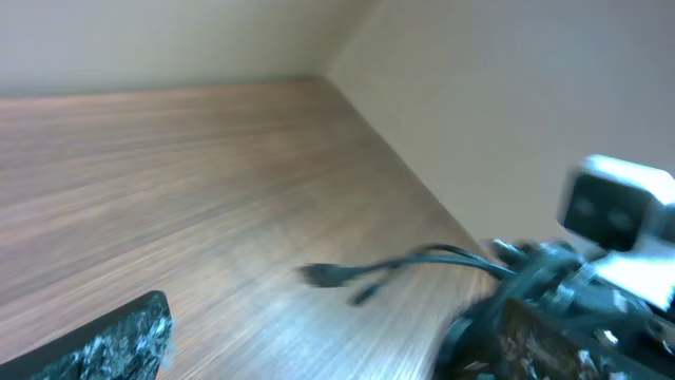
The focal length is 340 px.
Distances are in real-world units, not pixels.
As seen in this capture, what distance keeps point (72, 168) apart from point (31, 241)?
9.6cm

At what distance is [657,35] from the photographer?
0.592m

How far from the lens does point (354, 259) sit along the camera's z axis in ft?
1.859

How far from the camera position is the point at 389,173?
81.7cm

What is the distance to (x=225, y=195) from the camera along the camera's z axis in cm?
48.6

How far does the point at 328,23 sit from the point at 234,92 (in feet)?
0.877

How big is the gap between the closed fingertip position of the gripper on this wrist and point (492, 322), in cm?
7.4

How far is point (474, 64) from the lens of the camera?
754 mm

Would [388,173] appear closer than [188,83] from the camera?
No

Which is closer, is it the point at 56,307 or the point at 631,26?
the point at 56,307

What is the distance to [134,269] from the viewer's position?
1.168ft

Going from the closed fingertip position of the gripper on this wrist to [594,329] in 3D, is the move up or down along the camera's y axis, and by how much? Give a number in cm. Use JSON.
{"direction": "down", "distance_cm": 3.4}

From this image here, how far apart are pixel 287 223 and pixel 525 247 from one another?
0.357 metres

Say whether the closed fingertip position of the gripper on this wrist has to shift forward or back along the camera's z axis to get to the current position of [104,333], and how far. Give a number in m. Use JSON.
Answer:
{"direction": "back", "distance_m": 0.026}

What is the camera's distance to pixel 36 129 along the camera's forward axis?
0.381 m

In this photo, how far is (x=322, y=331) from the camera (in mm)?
447

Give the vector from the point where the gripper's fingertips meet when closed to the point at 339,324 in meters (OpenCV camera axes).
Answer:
(0.002, 0.150, 0.374)

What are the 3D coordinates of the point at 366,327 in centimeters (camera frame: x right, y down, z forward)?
(4.1, 19.8, 49.5)

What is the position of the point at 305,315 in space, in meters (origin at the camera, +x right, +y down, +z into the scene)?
(-0.043, 0.162, 0.447)

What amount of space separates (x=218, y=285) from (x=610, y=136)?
2.485ft

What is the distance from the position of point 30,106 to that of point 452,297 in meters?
0.715

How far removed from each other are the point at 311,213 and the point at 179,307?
25.9 cm

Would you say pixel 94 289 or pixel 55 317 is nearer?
pixel 55 317

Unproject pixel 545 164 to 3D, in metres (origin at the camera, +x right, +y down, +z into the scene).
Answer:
(0.451, -0.058, 0.736)

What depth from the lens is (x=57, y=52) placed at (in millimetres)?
400

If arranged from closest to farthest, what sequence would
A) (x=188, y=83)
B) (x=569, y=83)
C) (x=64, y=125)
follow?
(x=64, y=125)
(x=188, y=83)
(x=569, y=83)

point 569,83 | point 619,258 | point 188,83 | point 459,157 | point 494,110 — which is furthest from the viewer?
point 459,157
